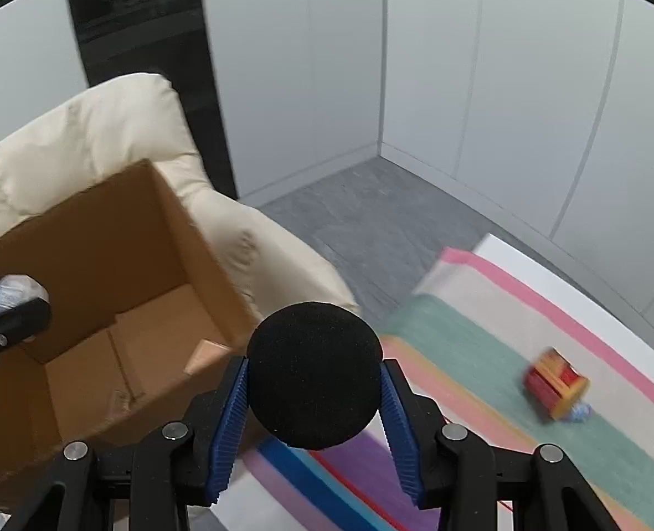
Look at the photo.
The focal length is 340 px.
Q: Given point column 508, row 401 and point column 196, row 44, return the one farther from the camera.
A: Point column 196, row 44
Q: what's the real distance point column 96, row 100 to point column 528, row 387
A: 0.732 metres
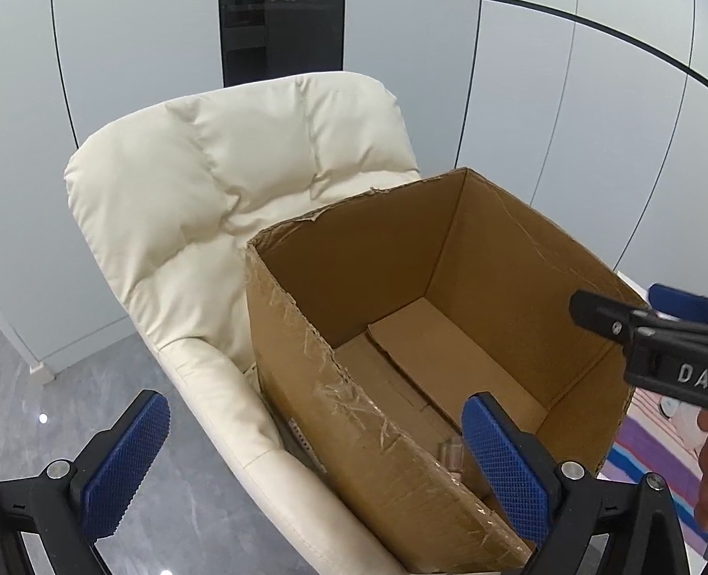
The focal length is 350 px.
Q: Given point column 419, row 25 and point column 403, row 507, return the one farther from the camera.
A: Point column 419, row 25
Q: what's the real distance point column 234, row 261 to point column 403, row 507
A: 0.331 metres
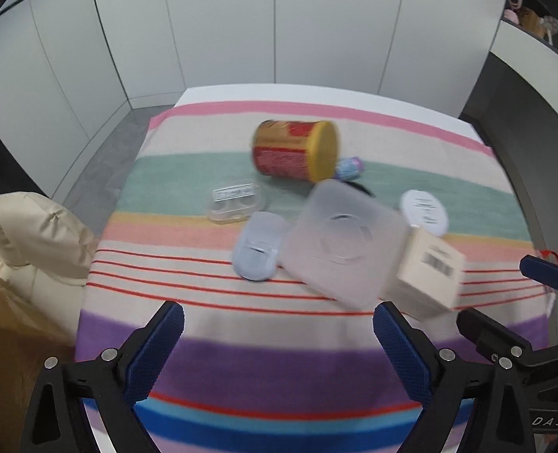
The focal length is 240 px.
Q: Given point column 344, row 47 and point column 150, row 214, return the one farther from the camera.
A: Point column 344, row 47
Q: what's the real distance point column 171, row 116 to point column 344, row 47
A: 0.835 metres
